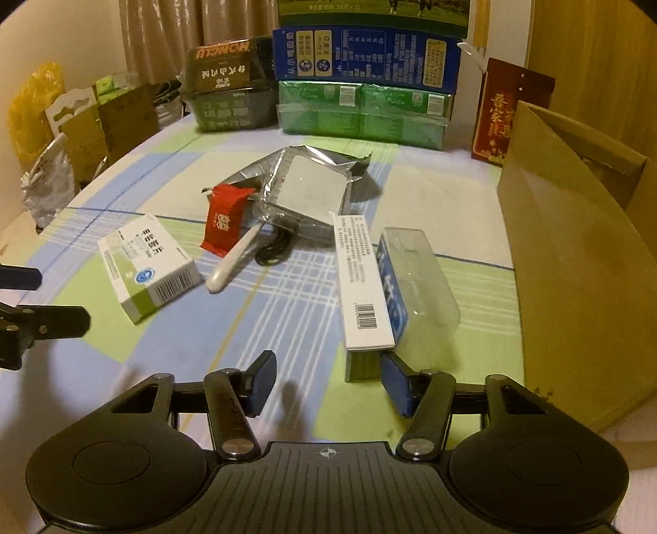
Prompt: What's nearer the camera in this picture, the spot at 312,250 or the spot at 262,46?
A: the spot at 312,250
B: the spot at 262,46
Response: A

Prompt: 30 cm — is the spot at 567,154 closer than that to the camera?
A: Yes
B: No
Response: A

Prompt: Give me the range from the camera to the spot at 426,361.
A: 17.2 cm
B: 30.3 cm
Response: A

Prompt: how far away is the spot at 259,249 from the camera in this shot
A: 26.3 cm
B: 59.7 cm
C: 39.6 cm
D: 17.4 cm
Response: A

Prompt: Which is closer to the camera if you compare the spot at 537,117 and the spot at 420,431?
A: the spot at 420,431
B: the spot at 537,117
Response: A

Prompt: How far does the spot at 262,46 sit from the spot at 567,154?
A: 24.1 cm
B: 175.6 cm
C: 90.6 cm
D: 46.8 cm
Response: D

